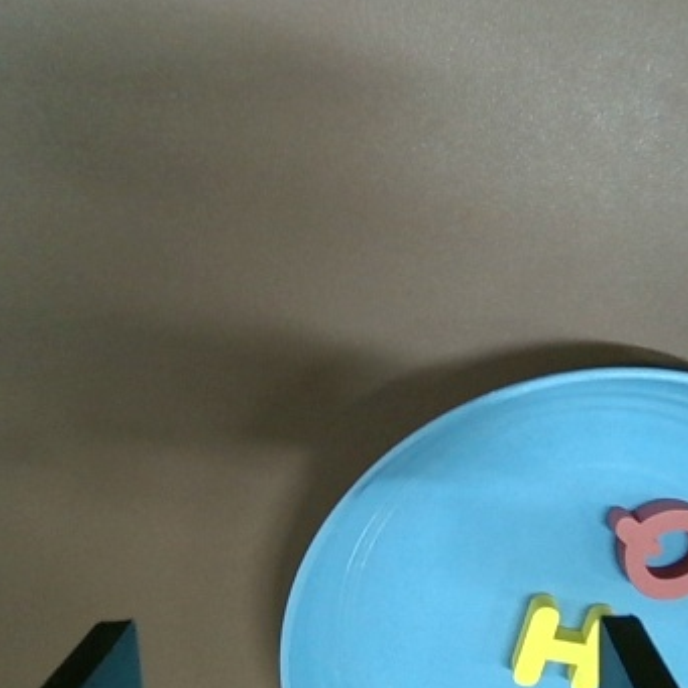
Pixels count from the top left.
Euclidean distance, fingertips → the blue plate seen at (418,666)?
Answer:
111 millimeters
